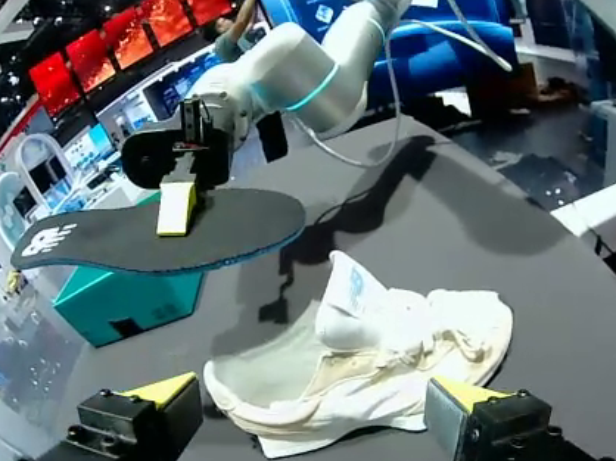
### To drag the shoe across to the dark insole, does it go up or down in the image?
Up.

### To place the tongue at the dark insole, which direction across the image would it travel, left or right?
Left.

### Moving the shoe toward the dark insole: is that a move to the left or to the right in this view?
Left.

### With the tongue as the fixed target, is the dark insole moved down or up in the image?
Down.

